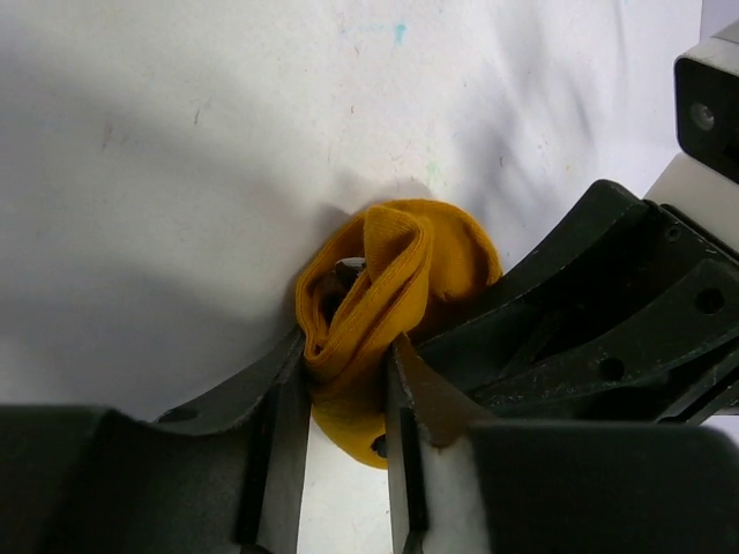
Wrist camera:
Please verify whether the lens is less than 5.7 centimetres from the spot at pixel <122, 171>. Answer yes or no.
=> no
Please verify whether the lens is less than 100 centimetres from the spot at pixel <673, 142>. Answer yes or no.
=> yes
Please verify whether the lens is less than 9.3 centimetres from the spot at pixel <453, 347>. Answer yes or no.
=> no
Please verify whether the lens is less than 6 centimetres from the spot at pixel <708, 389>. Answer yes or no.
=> no
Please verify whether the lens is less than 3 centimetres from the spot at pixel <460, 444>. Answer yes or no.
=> no
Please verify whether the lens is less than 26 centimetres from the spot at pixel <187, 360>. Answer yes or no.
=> yes
